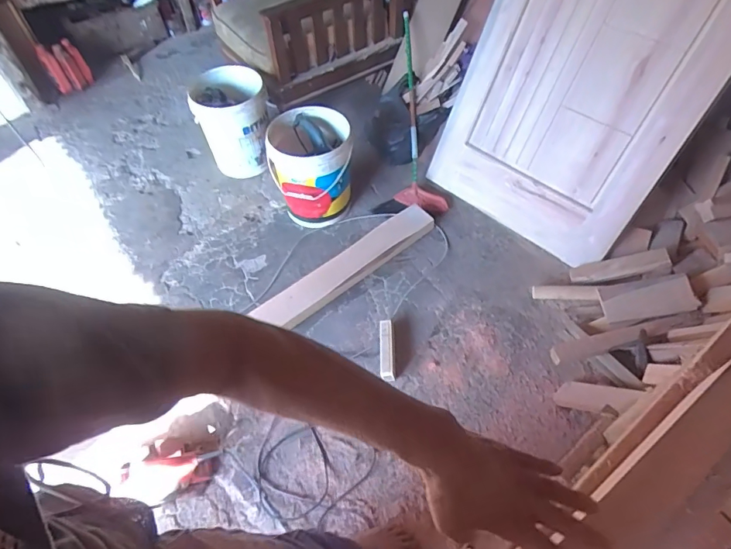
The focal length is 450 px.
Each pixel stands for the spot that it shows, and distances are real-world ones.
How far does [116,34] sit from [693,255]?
2803 millimetres

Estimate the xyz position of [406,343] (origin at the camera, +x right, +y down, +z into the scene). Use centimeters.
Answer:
(13.9, 23.0, 152.7)

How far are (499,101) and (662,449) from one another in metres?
1.472

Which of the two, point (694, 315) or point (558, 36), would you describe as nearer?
point (694, 315)

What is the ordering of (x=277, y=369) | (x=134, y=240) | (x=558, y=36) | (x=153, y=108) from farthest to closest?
1. (x=153, y=108)
2. (x=134, y=240)
3. (x=558, y=36)
4. (x=277, y=369)

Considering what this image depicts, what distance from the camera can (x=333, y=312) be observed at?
159.8cm

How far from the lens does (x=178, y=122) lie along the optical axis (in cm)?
218.6

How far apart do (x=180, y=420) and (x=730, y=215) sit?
6.012 feet

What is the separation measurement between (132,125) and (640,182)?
2165 millimetres

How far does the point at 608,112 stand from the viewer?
151.3 centimetres

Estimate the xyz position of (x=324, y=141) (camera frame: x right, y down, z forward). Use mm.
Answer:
(-153, -500, 1712)

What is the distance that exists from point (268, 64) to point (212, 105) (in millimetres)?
316

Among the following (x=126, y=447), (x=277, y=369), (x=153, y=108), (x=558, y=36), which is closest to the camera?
(x=277, y=369)

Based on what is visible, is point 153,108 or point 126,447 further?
point 153,108

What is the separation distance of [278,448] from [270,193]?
1.048 metres

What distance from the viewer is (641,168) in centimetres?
147.0

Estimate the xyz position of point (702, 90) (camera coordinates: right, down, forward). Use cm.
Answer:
(97.6, -53.2, 131.6)

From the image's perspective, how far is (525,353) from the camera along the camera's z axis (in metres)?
1.495

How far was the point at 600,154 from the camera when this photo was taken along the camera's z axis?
61.24 inches

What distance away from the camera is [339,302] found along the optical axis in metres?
1.621

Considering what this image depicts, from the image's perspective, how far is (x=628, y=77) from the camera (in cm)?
144.6

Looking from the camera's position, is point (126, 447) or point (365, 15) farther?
point (365, 15)

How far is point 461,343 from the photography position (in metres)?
1.521
